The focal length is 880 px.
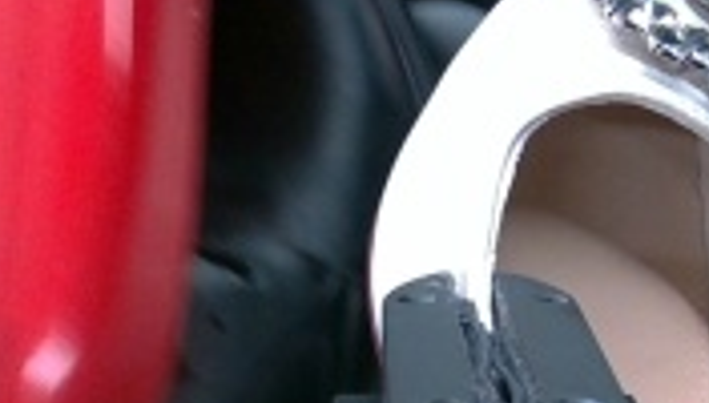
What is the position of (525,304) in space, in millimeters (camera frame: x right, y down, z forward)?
(21, 13, 108)

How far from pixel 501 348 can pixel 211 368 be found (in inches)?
6.36

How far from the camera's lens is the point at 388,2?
30.8cm

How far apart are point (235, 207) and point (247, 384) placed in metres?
0.057

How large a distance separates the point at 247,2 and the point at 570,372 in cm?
24.1

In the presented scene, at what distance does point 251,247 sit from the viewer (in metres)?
0.266

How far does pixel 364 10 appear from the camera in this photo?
300 mm

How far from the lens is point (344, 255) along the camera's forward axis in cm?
27.0

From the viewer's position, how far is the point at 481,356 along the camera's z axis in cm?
9.5

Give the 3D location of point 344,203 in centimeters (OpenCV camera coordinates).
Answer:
(-0.3, 0.1, 27.5)

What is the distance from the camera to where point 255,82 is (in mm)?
294

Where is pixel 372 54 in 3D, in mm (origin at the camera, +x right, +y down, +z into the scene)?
(6, -47, 295)

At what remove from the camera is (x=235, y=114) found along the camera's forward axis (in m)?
0.290

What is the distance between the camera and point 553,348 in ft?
0.298

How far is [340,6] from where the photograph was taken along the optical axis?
0.298 metres
